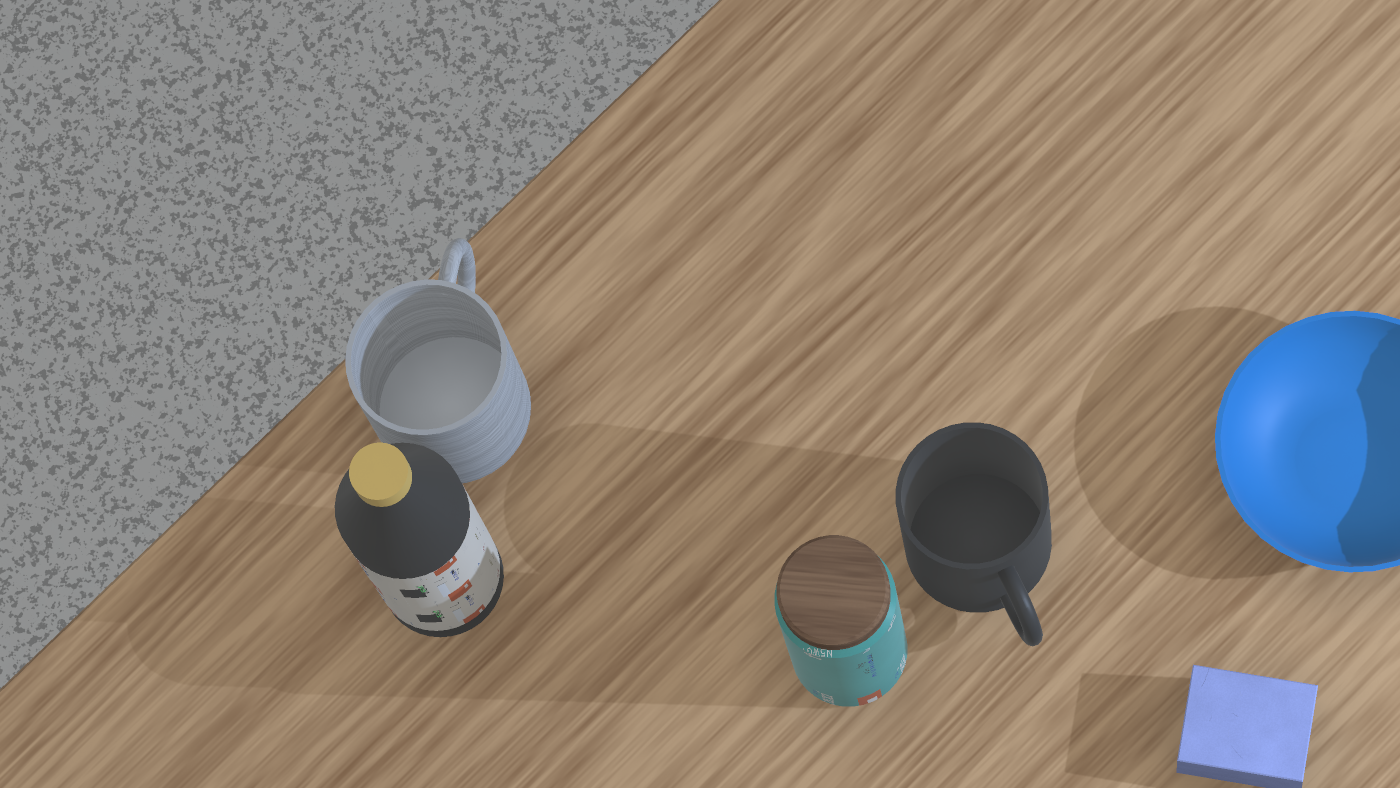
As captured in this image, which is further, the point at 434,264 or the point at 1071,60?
the point at 434,264

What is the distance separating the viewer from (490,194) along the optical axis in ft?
10.475

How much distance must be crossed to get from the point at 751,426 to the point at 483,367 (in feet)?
0.503

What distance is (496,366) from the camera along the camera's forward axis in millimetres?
2407

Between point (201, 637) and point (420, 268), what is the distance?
0.833 metres

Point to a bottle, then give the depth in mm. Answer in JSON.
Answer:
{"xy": [419, 538], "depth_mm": 2216}

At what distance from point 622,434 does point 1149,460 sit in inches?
11.39

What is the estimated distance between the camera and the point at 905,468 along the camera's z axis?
227.5 centimetres

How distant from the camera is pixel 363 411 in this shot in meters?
2.329

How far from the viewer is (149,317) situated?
10.467 feet

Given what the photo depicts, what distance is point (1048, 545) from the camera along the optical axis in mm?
2321

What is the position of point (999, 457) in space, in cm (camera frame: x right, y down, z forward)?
(16.0, 3.4, 232.2)

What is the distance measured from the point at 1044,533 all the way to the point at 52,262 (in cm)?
115.1

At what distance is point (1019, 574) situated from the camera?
2.294 metres

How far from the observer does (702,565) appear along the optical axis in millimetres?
2366

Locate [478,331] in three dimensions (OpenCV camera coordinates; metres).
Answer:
(-0.122, -0.034, 2.392)

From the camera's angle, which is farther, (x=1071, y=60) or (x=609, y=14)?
(x=609, y=14)
